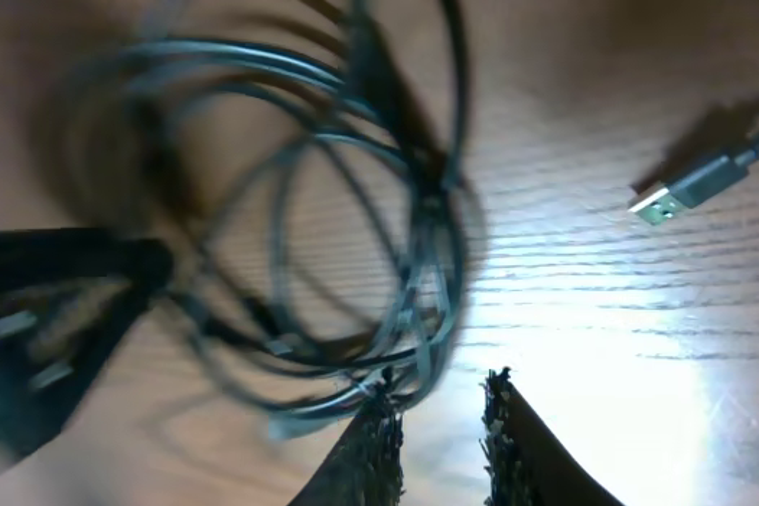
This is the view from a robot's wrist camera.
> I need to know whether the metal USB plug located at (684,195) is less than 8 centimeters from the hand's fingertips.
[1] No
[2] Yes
1
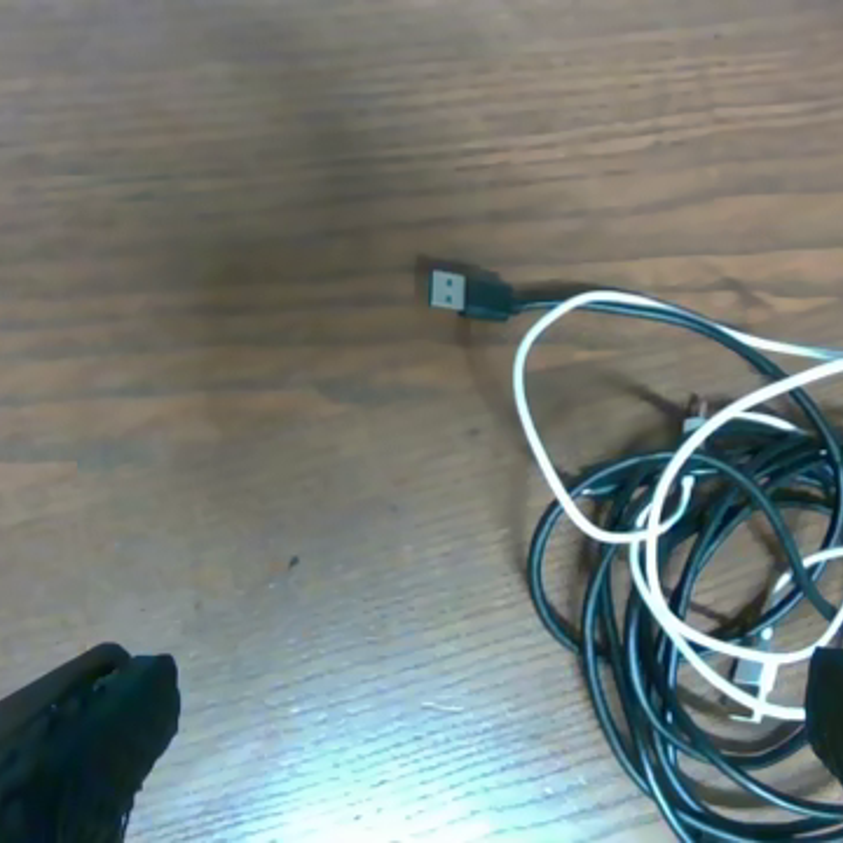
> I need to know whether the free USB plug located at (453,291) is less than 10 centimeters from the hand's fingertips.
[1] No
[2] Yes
1
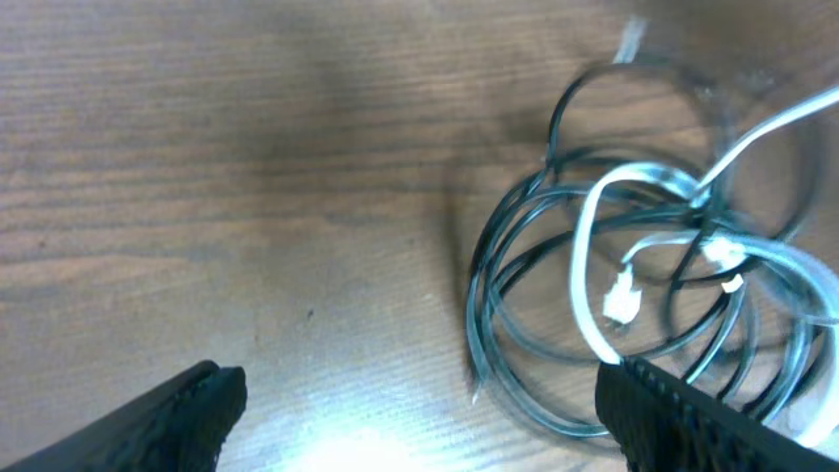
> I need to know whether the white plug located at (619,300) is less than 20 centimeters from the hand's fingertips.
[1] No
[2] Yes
1
